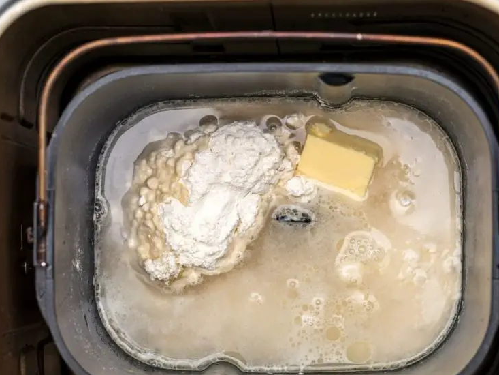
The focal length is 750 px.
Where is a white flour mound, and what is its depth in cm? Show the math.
Position in the image: (207, 201)
Edge pixels: (146, 271), (267, 133)
Size in pixels = √((267 − 146)² + (271 − 133)²) = 184 px
True size ≈ 8.1 cm
Depth = focal length × true size / size in pixels = 750 × 8.1 / 184 = 33.0 cm
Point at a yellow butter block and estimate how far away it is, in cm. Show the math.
Position in the image: (337, 162)
Edge pixels: (304, 146), (372, 178)
Size in pixels = √((372 − 304)² + (178 − 146)²) = 75 px
True size ≈ 3.4 cm
Depth = focal length × true size / size in pixels = 750 × 3.4 / 75 = 34.0 cm
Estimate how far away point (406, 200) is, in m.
0.342
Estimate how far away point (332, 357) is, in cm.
34.0
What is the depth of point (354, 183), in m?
0.338
